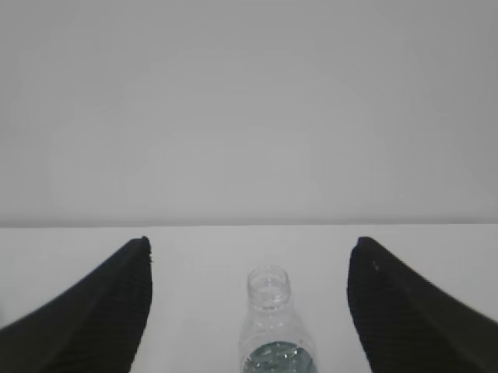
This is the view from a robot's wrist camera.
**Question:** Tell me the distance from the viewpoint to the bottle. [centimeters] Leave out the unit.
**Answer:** 29.3

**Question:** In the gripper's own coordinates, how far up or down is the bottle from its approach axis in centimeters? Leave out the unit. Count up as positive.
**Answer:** -17.5

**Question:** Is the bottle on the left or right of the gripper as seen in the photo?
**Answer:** right

